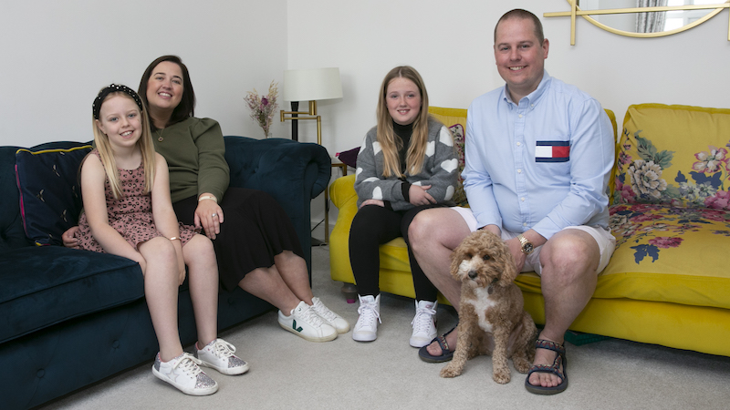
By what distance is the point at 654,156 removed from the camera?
7.79 feet

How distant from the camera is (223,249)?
193 cm

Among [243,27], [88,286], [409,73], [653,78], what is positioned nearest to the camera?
[88,286]

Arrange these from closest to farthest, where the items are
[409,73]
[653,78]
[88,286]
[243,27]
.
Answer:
[88,286]
[409,73]
[653,78]
[243,27]

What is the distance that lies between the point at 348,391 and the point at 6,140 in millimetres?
1827

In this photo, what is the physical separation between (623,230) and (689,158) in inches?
21.5

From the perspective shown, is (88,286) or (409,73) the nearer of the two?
(88,286)

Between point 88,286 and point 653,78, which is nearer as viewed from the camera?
point 88,286

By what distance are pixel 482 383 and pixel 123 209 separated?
1.30 metres

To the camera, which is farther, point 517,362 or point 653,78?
point 653,78

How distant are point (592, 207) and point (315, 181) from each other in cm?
113

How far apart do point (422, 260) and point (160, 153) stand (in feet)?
3.60

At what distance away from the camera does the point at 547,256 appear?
67.8 inches

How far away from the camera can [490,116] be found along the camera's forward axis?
198 cm

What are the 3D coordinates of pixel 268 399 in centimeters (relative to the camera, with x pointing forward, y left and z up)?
(163, 28, -58)

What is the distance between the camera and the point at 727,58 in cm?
250

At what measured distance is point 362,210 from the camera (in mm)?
2201

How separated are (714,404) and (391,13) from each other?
262 centimetres

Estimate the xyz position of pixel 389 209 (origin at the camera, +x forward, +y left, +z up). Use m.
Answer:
(2.22, -0.10, -0.02)

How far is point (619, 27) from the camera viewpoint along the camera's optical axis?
2695 millimetres

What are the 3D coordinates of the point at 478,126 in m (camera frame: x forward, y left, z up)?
(2.01, -0.41, 0.29)

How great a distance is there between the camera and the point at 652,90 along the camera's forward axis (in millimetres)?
2670

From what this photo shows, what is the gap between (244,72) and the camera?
11.5ft
